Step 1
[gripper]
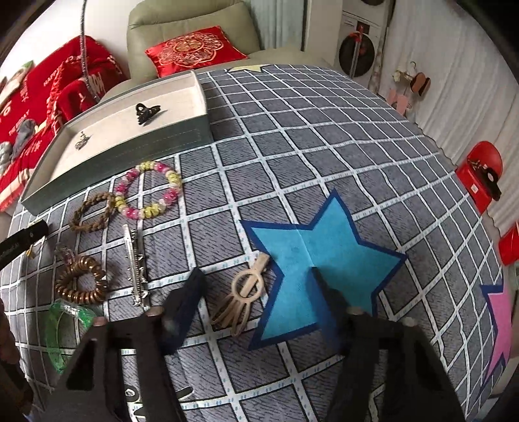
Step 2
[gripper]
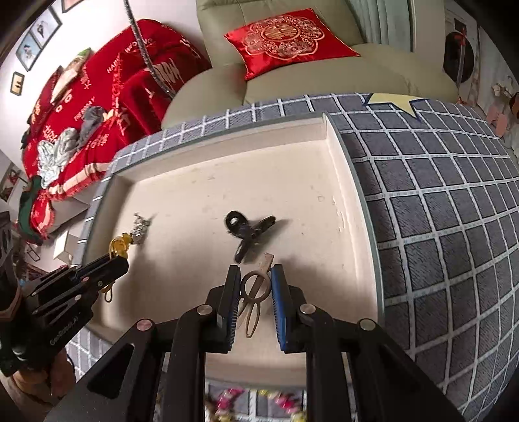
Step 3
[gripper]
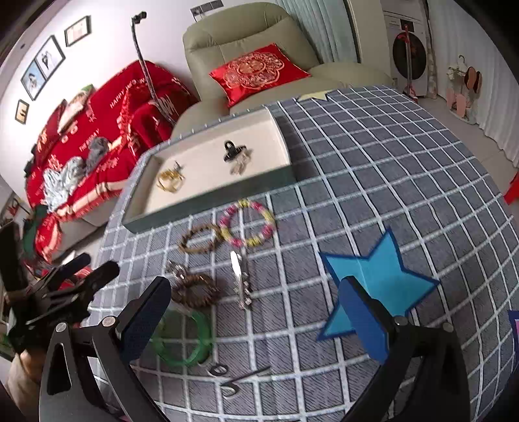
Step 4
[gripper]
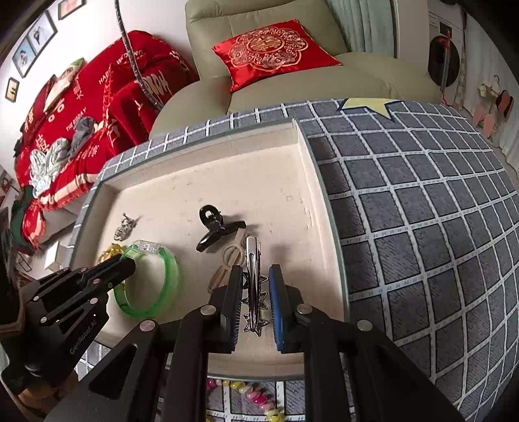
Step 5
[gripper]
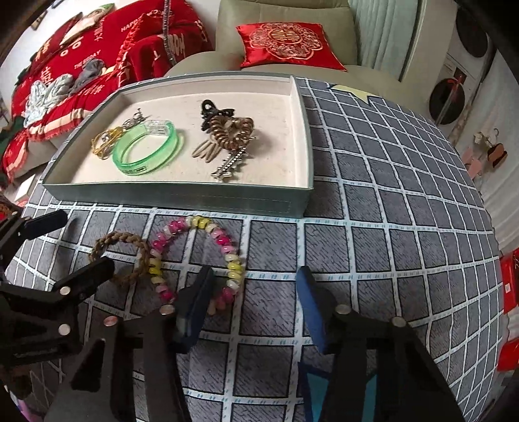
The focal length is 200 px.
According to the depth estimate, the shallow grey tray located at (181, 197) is 135 millimeters from the camera.
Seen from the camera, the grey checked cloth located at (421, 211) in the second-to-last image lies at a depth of 132 millimeters.
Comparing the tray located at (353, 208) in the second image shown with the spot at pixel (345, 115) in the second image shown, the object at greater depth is the spot at pixel (345, 115) in the second image shown.
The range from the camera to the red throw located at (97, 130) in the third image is 1160 millimeters.
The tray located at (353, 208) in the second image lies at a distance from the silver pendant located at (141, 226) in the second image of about 208 millimeters.
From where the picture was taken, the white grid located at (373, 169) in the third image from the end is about 230 millimeters away.
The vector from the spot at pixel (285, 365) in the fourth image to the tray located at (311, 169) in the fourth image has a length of 148 millimeters.
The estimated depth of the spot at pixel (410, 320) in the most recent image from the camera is 105 millimeters.
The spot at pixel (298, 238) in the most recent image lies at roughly 140 millimeters from the camera.
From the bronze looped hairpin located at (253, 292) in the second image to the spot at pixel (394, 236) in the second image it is 115 millimeters.
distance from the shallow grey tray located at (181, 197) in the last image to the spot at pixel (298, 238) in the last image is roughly 88 millimeters
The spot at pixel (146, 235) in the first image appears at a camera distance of 140 millimeters.
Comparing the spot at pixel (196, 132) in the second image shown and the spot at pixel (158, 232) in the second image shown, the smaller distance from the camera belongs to the spot at pixel (158, 232) in the second image shown.
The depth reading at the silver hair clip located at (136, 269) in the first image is 122 millimeters.
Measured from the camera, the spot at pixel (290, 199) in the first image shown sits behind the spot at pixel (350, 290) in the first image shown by 39 millimeters.
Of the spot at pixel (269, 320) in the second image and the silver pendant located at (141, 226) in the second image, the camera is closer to the spot at pixel (269, 320) in the second image.
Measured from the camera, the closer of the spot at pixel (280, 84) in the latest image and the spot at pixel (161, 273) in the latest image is the spot at pixel (161, 273) in the latest image.
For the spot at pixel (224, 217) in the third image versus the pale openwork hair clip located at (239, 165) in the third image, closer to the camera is the spot at pixel (224, 217) in the third image.
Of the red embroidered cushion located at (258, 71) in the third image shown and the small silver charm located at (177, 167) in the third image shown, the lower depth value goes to the small silver charm.
